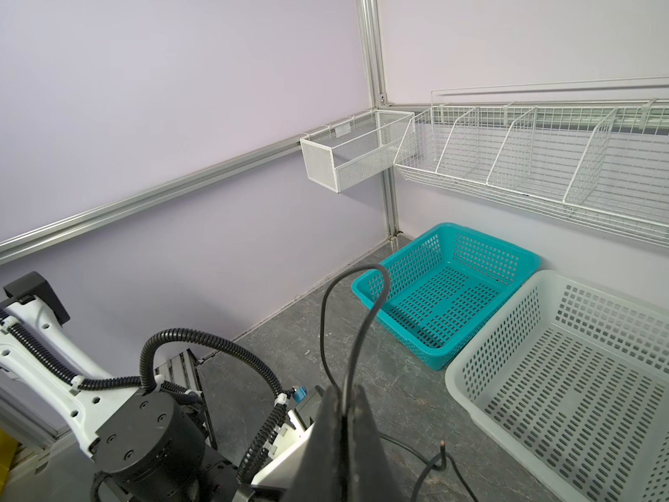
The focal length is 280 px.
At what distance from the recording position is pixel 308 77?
2.243 ft

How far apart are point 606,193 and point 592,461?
39.5 cm

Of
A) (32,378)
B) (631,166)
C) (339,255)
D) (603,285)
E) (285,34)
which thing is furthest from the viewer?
(339,255)

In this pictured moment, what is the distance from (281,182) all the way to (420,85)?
416mm

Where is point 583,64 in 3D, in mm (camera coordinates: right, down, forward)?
(394, -276, 424)

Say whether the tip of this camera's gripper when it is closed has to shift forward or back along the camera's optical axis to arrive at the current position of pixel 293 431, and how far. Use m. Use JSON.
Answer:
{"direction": "forward", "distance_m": 0.171}

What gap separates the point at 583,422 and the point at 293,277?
2.225 feet

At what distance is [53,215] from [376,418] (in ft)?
2.231

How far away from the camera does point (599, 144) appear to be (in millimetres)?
448

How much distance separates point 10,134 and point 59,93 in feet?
0.312

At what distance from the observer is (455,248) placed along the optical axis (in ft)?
2.516

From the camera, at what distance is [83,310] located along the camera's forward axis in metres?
0.591

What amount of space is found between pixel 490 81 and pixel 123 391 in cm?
74.2

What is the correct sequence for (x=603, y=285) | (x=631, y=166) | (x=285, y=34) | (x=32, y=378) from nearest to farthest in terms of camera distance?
(x=32, y=378) < (x=631, y=166) < (x=603, y=285) < (x=285, y=34)

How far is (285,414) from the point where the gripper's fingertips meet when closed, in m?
0.210

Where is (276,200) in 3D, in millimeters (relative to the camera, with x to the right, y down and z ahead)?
(-151, -125, 740)

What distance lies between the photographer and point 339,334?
0.692m

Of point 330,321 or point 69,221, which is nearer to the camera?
point 69,221

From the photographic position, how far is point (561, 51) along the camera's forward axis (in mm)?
439

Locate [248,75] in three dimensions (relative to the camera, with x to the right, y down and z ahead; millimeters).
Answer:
(-189, -361, 612)

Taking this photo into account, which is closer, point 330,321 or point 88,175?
point 88,175

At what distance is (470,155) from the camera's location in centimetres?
65.1

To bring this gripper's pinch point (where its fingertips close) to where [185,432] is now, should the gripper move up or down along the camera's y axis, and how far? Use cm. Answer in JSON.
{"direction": "down", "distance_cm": 9.8}

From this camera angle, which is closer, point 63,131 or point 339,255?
point 63,131

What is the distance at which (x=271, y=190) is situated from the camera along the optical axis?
72.4 cm

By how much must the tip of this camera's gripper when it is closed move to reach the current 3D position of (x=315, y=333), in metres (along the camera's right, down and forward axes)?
(-0.049, 0.144, 0.616)

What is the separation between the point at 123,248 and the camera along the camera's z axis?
59.2cm
